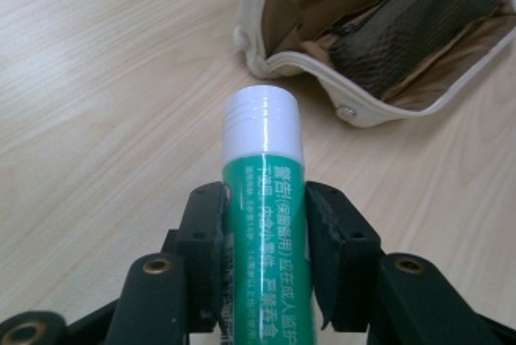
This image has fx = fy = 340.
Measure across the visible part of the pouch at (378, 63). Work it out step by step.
Actual size ~ 15.5 cm
Endpoints: (247, 63), (486, 63)
Size in the image = 486 - 247 = 239 px
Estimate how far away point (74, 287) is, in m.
0.139
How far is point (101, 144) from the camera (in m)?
0.178
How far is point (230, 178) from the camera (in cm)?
10.3
